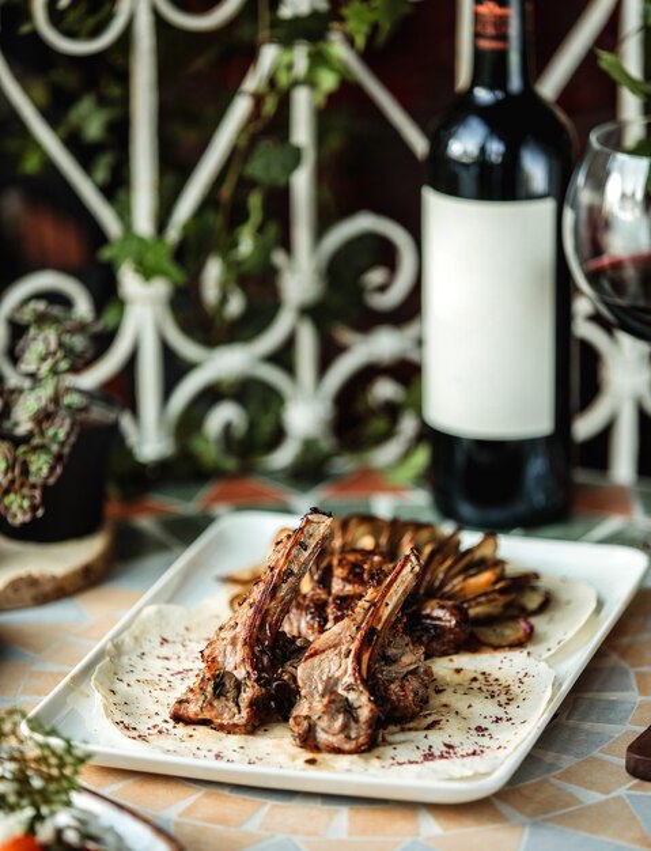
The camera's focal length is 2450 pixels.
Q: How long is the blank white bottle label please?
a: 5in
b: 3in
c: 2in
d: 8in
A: a
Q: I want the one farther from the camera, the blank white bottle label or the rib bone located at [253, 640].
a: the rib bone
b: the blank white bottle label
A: b
